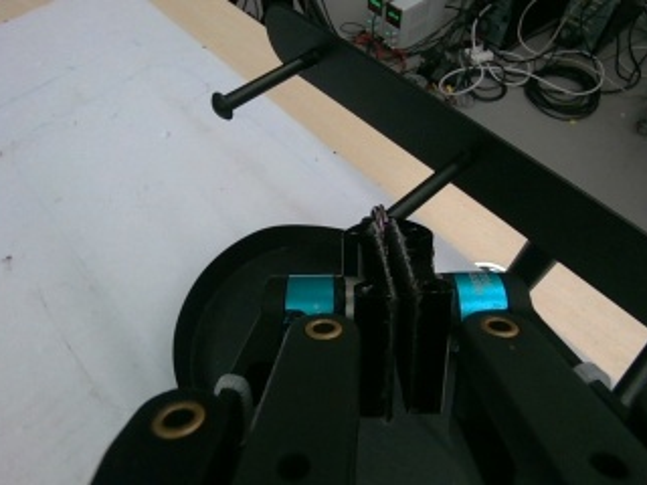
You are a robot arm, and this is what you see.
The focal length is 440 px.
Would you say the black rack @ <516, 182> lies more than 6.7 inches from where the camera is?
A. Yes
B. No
B. No
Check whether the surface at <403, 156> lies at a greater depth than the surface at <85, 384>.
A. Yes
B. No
A. Yes
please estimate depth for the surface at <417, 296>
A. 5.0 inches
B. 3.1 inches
B. 3.1 inches
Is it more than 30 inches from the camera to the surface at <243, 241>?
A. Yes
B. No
B. No
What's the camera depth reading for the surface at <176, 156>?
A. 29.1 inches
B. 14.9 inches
B. 14.9 inches
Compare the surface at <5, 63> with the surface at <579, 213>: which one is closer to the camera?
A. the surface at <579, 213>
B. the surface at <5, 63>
A. the surface at <579, 213>
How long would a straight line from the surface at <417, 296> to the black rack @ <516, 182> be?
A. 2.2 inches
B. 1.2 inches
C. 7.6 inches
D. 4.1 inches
A. 2.2 inches
